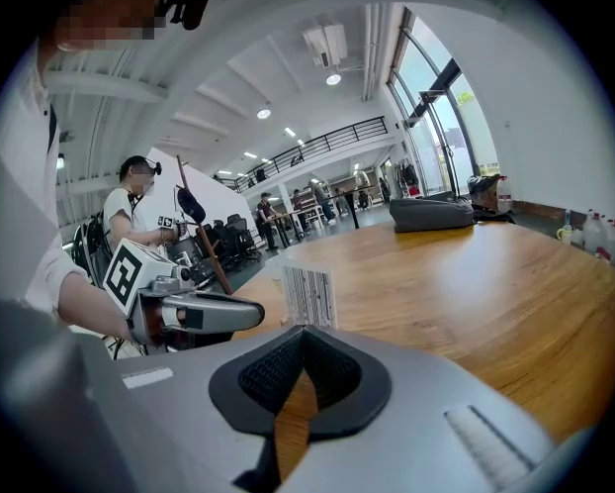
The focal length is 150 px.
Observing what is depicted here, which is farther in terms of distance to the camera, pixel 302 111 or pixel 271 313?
pixel 302 111

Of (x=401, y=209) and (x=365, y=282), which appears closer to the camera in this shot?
(x=365, y=282)

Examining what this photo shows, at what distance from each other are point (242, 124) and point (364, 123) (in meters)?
4.473

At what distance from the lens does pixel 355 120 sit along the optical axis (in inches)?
180.48

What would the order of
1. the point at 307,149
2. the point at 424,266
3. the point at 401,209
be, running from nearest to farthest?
the point at 424,266 < the point at 401,209 < the point at 307,149

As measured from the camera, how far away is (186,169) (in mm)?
2902

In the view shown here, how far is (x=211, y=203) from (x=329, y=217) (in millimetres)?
3409

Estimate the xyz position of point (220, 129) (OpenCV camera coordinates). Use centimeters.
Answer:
(-302.9, -415.8, 405.0)

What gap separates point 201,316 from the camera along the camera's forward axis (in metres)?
0.120

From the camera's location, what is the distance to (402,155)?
14.055 feet

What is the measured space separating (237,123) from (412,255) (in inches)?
253.14

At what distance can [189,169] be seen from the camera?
3.001 metres

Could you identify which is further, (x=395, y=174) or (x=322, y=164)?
(x=322, y=164)

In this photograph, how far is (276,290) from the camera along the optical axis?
430 mm

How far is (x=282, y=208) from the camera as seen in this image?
19.544ft

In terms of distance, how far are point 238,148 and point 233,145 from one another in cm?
24.3

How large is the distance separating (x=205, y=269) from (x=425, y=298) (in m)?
1.576

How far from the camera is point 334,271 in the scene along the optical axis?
1.372 feet

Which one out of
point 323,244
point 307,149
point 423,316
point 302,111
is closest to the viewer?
point 423,316

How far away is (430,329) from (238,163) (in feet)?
22.830

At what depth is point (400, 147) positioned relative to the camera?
4204 millimetres

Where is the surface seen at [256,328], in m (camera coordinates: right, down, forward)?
(-0.107, 0.172, 0.282)

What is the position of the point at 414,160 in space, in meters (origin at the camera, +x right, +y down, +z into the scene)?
(3.070, -2.467, 3.422)
